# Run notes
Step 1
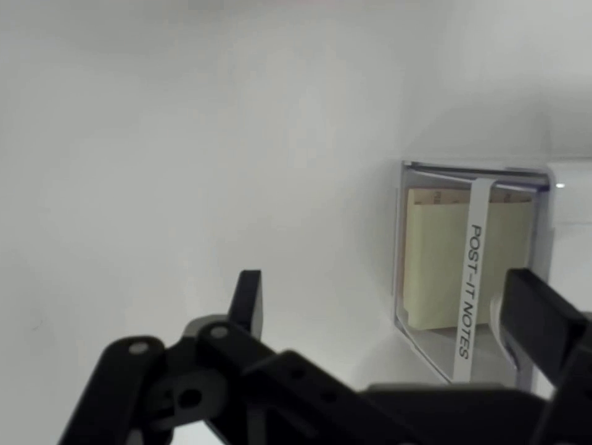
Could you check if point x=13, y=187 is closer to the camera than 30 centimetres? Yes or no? yes
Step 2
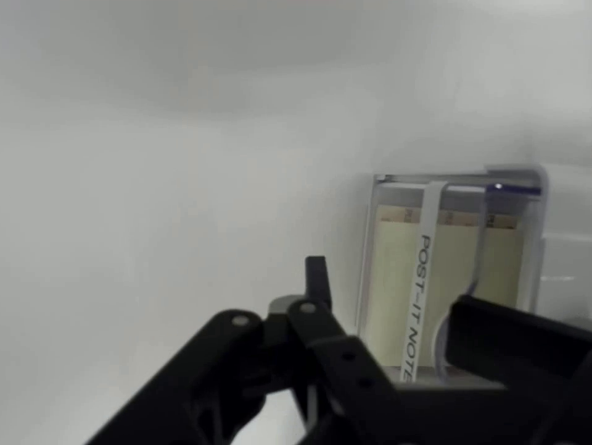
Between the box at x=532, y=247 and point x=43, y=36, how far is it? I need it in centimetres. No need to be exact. 23
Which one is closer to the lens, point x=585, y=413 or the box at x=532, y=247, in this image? point x=585, y=413
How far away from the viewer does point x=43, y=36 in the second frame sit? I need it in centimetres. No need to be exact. 22
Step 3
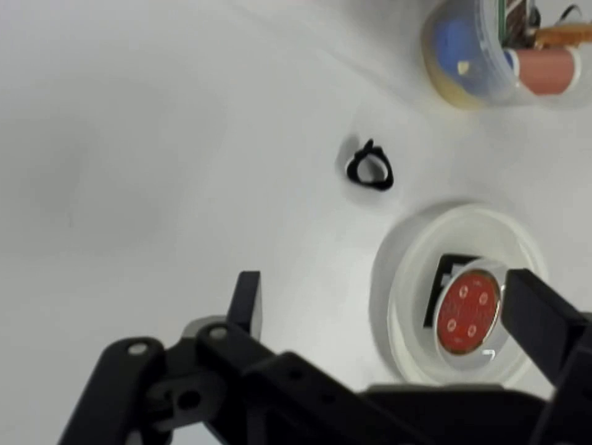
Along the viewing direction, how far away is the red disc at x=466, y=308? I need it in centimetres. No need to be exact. 32
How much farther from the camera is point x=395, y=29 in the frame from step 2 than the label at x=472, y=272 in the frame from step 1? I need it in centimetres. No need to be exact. 7
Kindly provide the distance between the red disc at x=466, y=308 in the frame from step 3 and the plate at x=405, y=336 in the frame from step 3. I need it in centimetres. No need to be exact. 5
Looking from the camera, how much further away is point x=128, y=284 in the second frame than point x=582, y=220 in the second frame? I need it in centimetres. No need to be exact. 11
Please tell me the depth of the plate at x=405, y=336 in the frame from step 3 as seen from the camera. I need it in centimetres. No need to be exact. 31
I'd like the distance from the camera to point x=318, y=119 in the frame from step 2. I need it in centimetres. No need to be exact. 26
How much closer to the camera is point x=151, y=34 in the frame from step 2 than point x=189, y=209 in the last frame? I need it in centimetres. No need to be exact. 4
